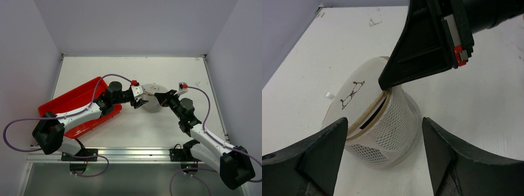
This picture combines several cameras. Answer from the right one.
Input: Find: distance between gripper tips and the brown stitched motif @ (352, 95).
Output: 13.3 centimetres
